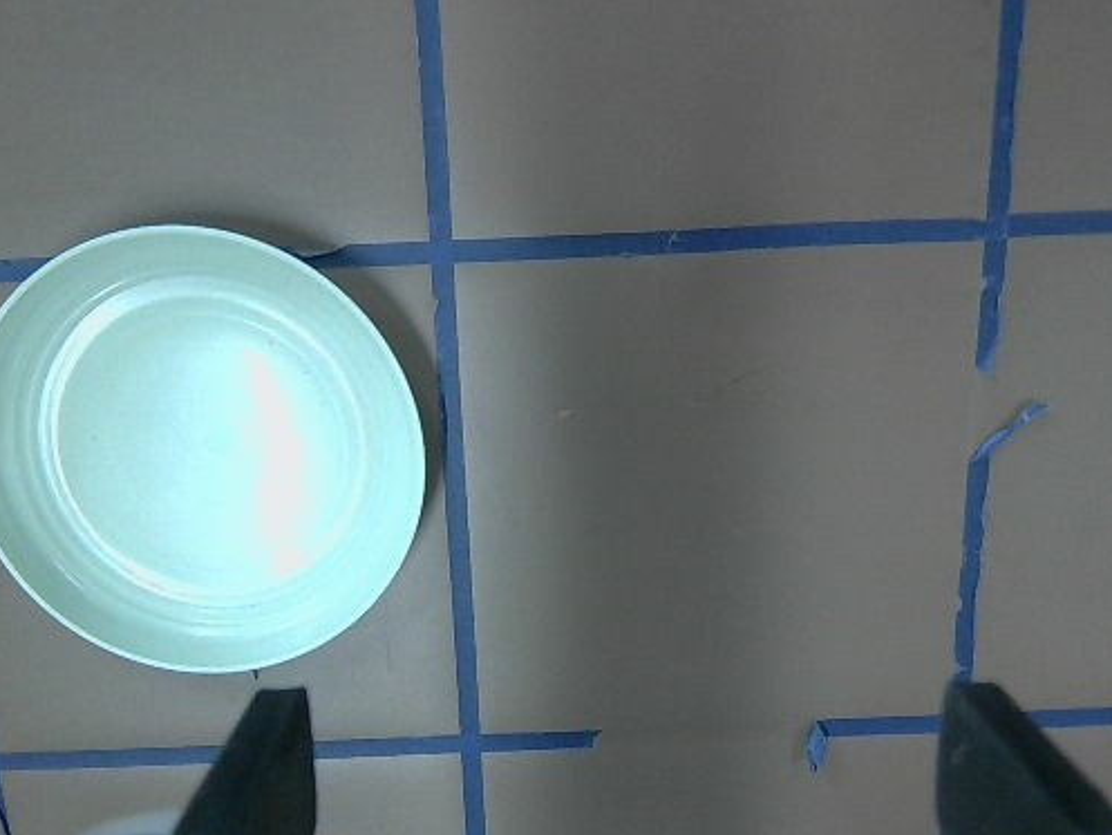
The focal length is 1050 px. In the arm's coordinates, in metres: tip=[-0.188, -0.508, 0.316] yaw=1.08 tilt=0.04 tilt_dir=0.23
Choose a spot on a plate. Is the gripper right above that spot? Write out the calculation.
Plate: pixel (195, 451)
Spot straight below the gripper: (573, 382)
Gap right in the picture ≈ -0.168 m
Gap up in the picture ≈ -0.027 m
Picture right, in the arm's axes = (cos(yaw), sin(yaw)) = (cos(1.08), sin(1.08)) = (0.471, 0.882)
Picture up, in the arm's axes = (-sin(yaw), cos(yaw)) = (-0.882, 0.471)
Move = gap right * picture right + gap up * picture up = -0.168 * (0.471, 0.882) + (-0.027) * (-0.882, 0.471) = (-0.055, -0.161) m
Target = tip + move = (-0.188, -0.508) + (-0.055, -0.161) = (-0.243, -0.669) m
Length of the move = sqrt((-0.055)^2 + (-0.161)^2) = 0.170 m
Lined up (within 0.02 m)? 0.170 >= 0.02, so no
